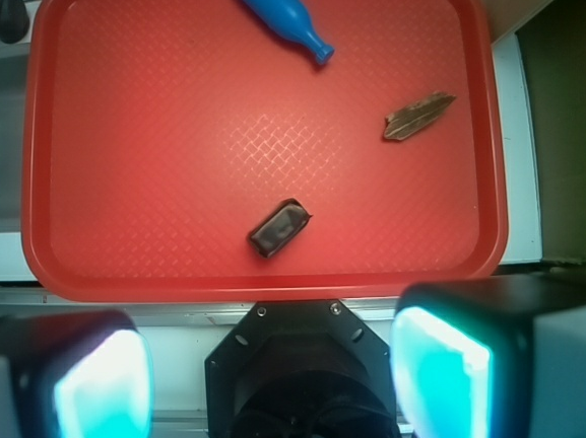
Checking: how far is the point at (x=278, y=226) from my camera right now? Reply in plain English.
It's roughly 24.0 cm from the lens.
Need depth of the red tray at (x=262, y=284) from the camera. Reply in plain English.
27.3 cm, roughly.
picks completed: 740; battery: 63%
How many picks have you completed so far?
740 picks
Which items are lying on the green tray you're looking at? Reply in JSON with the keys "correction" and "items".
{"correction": "The tray is red, not green.", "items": ["blue bottle-shaped object", "brown wood-like piece", "small dark shiny block-like item"]}
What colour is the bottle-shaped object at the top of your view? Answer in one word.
Blue
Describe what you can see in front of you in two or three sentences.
A red tray with a textured surface lies below me, holding a blue bottle-shaped object, a brown piece that looks like wood or bark, and a small dark, shiny block-like item. At the bottom edge are two dark gripper fingers with glowing cyan-white faces, and a black mount between them.
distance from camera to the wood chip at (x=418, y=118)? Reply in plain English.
Close to 28.8 cm.
